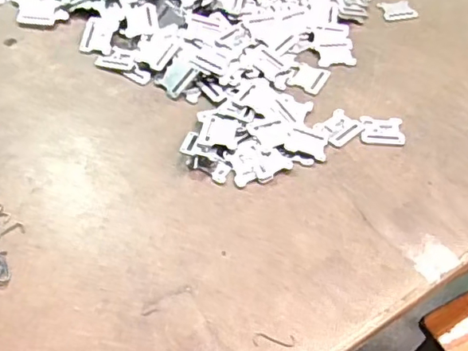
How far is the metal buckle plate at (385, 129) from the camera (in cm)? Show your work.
Edges: (359, 135), (405, 137)
True size ≈ 5.5 cm
Apparent size = √((405 - 359)² + (137 - 135)²) = 46 px
Focal length ≈ 530 px
Depth = focal length × true size / apparent size = 530 × 5.5 / 46 = 63.4 cm
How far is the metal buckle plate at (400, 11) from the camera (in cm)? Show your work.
Edges: (382, 16), (418, 12)
True size ≈ 5.3 cm
Apparent size = √((418 - 382)² + (16 - 12)²) = 36 px
Depth = focal length × true size / apparent size = 530 × 5.3 / 36 = 78.0 cm
